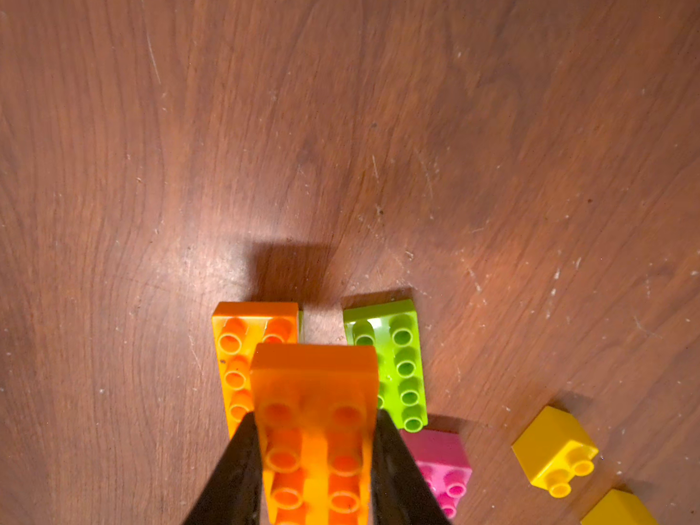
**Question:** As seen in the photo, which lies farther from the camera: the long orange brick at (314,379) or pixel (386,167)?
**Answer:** Pixel (386,167)

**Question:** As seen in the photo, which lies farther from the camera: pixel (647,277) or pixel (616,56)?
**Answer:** Pixel (647,277)

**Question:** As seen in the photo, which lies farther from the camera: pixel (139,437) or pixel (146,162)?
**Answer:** Pixel (139,437)

